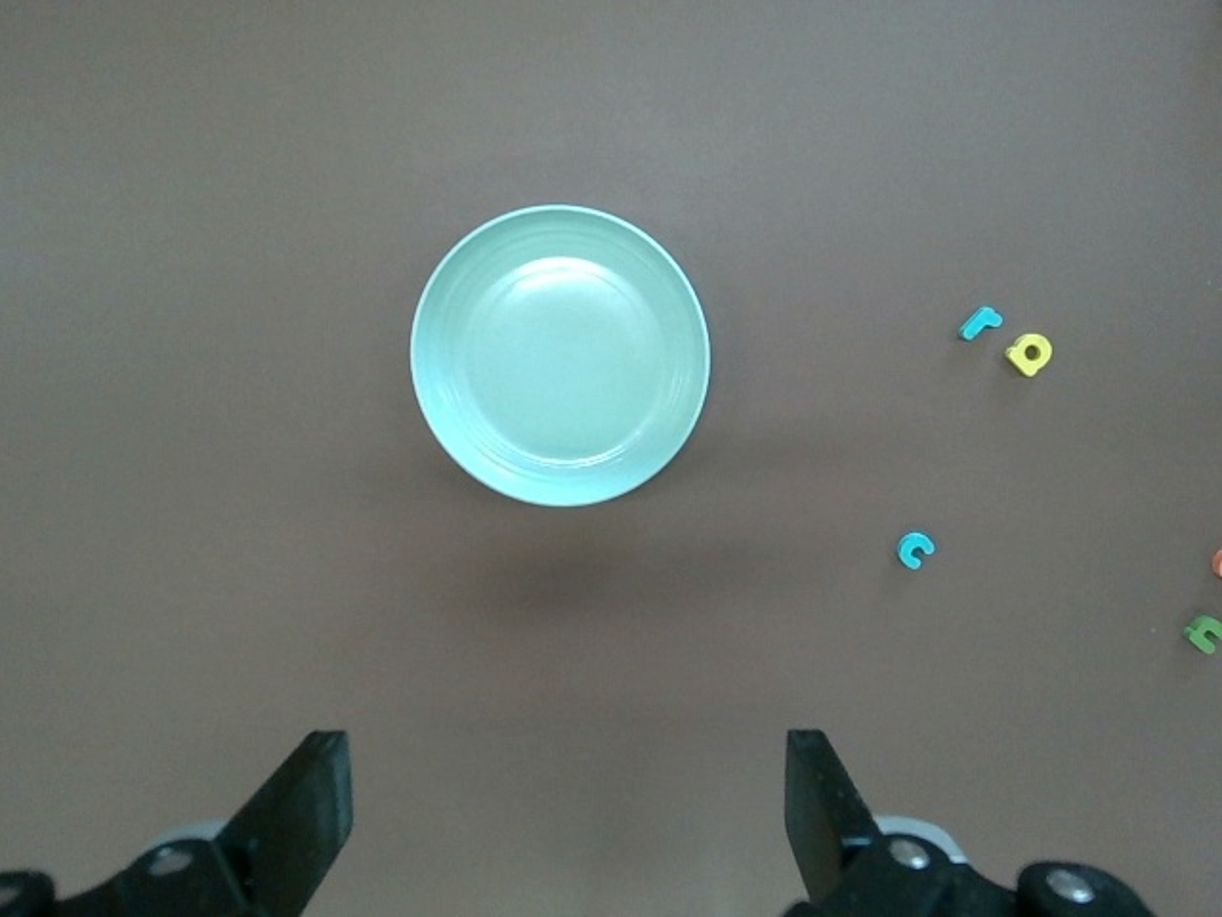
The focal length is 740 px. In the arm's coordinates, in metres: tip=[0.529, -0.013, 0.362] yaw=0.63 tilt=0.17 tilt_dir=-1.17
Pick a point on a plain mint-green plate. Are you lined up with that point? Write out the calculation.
Plain mint-green plate: at (558, 329)
Spot straight below the gripper: (622, 423)
Offset right in the picture ≈ -0.043 m
Offset up in the picture ≈ 0.065 m
Picture right, in the arm's axes = (cos(yaw), sin(yaw)) = (cos(0.63), sin(0.63)) = (0.808, 0.589)
Picture up, in the arm's axes = (-sin(yaw), cos(yaw)) = (-0.589, 0.808)
Move = offset right × picture right + offset up × picture up = -0.043 × (0.808, 0.589) + 0.065 × (-0.589, 0.808) = (-0.073, 0.027) m
Target = tip + move = (0.529, -0.013) + (-0.073, 0.027) = (0.456, 0.014) m
Length of the move = √((-0.073)² + 0.027²) = 0.078 m
Lined up (within 0.02 m)? 0.078 ≥ 0.02, so no
